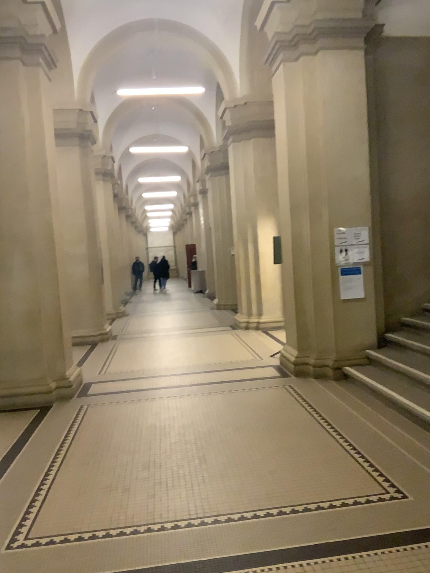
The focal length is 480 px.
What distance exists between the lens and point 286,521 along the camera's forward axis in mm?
2781

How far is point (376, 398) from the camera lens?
15.8 feet

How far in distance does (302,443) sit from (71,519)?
1864 millimetres

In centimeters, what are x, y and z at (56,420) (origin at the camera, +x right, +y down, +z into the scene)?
(-158, 141, 478)

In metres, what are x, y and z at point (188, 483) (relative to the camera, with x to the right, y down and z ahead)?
(-0.18, 1.41, 3.32)

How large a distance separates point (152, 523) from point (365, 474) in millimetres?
1484

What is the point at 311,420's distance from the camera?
4.40m

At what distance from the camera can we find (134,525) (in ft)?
9.30

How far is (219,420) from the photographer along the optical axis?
455 centimetres

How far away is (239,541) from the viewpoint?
2629 millimetres

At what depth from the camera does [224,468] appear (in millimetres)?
3539

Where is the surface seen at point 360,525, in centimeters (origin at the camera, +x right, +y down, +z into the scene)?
(83, 139, 270)

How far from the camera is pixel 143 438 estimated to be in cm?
421

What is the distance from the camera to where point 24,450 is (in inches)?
160
